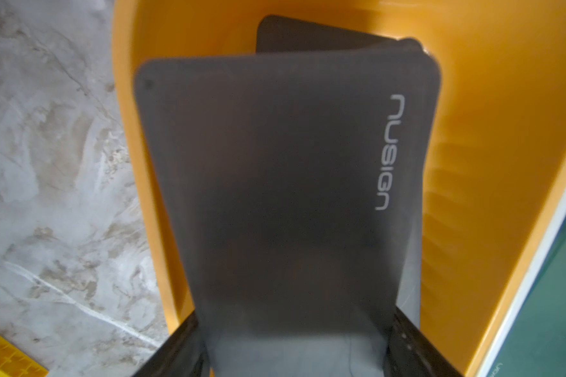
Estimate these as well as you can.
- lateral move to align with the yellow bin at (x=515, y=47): 8.9 cm to the right
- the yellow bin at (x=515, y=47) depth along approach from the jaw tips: 4.0 cm
